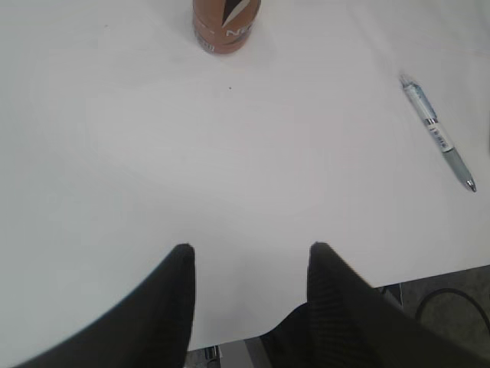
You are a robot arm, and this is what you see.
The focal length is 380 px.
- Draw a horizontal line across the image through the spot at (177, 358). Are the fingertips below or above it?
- In the image, the fingertips are above the spot at (177, 358).
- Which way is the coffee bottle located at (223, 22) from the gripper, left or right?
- Left, no doubt.
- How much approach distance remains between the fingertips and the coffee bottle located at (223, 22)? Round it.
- 23 centimeters more.
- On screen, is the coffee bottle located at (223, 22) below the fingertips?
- No.
